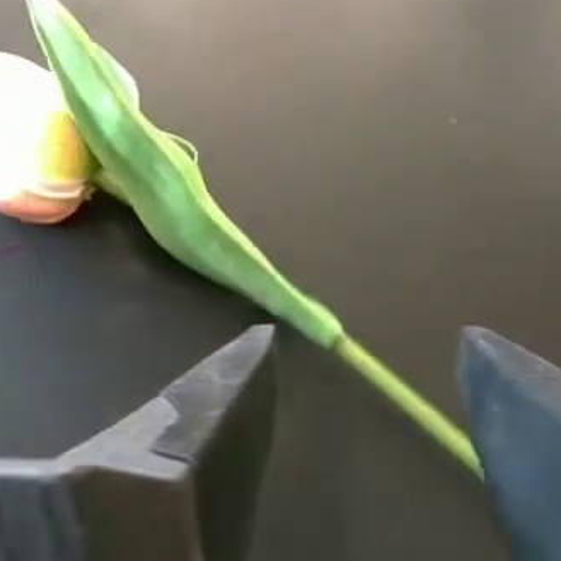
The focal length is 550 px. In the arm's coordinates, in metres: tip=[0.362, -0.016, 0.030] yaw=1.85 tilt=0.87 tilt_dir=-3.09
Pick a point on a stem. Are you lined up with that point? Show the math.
Stem: at (352, 353)
Going straight down, the gripper lands at: (322, 404)
Offset right in the image ≈ 0.005 m
Offset up in the image ≈ 0.011 m
Image right, in the arm's axes = (cos(yaw), sin(yaw)) = (cos(1.85), sin(1.85)) = (-0.276, 0.961)
Image up, in the arm's axes = (-sin(yaw), cos(yaw)) = (-0.961, -0.276)
Move = offset right × image right + offset up × image up = 0.005 × (-0.276, 0.961) + 0.011 × (-0.961, -0.276) = (-0.012, 0.002) m
Target = tip + move = (0.362, -0.016) + (-0.012, 0.002) = (0.350, -0.014) m
Length of the move = √((-0.012)² + 0.002²) = 0.012 m
Lined up (within 0.02 m)? 0.012 < 0.02, so yes
